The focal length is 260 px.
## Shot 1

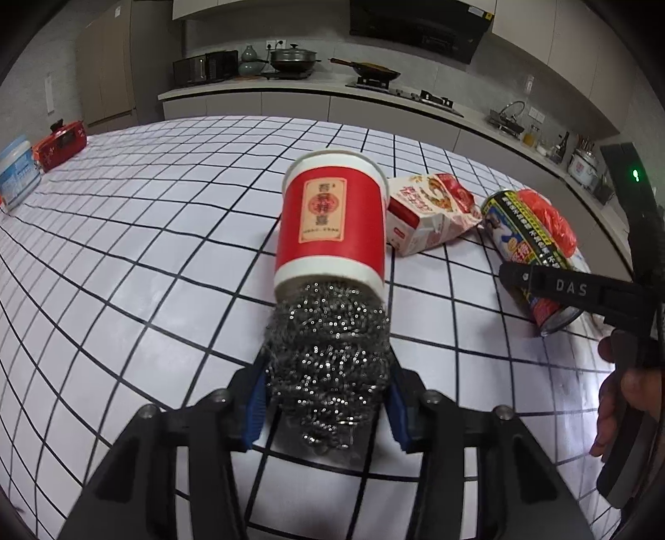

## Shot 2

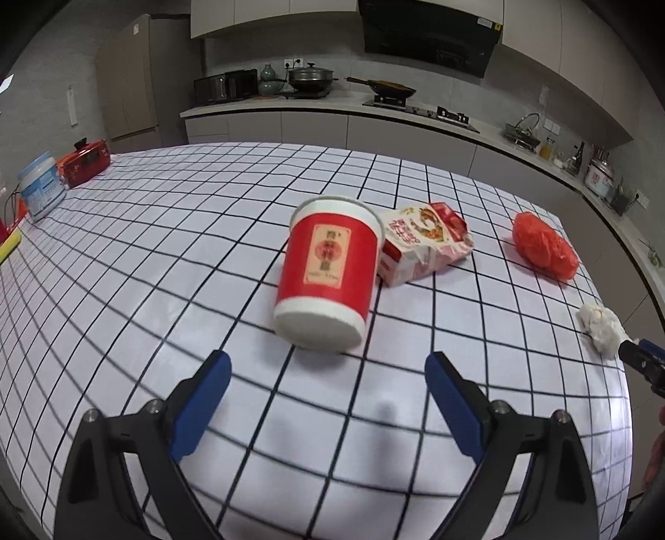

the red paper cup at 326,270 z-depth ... 12.9 cm
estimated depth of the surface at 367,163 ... 38.9 cm
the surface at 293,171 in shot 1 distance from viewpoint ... 13.7 cm
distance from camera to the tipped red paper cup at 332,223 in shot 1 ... 11.0 cm
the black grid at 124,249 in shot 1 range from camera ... 15.6 cm
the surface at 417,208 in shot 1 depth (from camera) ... 17.5 cm
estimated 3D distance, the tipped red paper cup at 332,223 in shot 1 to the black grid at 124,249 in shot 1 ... 17.5 cm
